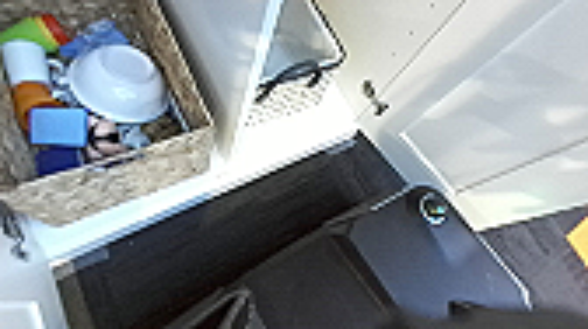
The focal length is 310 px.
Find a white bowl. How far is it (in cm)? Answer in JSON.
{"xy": [113, 82], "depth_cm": 59.1}
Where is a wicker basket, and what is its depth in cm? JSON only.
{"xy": [61, 197], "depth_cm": 48.0}
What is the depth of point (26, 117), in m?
0.57
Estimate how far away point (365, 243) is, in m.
0.55
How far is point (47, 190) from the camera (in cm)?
44.2
